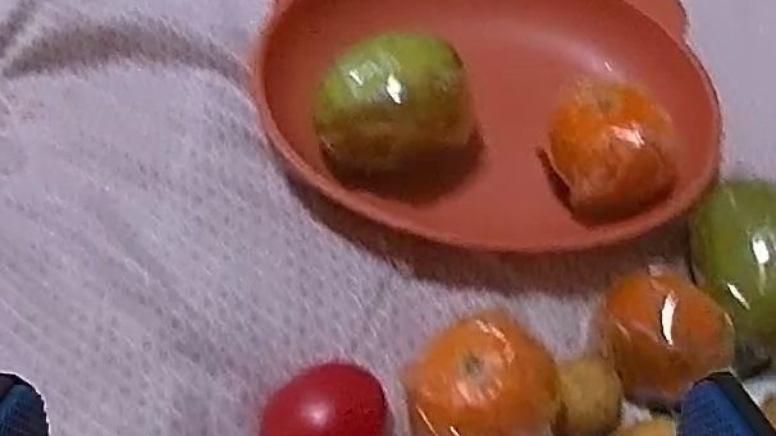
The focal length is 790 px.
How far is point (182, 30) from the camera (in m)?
0.264
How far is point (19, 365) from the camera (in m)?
0.186
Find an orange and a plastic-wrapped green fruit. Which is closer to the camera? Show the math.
Orange: at (483, 384), depth ≈ 17.9 cm
Plastic-wrapped green fruit: at (391, 108), depth ≈ 22.8 cm
Compare the depths: 17.9 < 22.8
Closer to the camera: orange
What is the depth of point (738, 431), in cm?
9.0
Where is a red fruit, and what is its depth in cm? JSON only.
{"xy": [327, 418], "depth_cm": 18.0}
